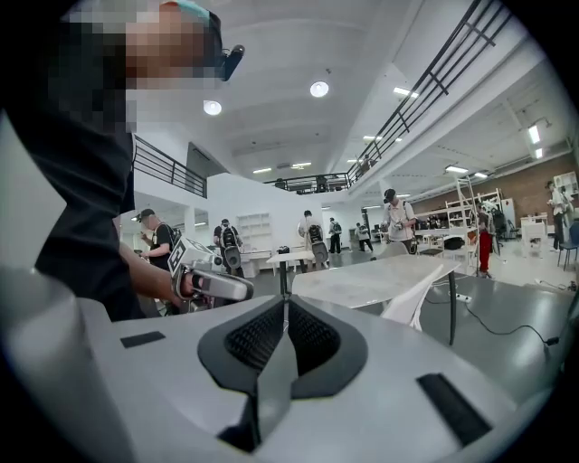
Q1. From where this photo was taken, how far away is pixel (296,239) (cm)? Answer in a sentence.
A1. Pixel (296,239) is at a depth of 429 centimeters.

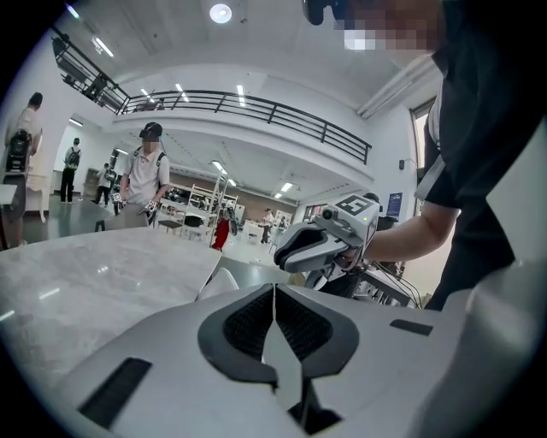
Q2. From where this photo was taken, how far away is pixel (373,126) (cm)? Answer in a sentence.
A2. Pixel (373,126) is at a depth of 255 centimeters.

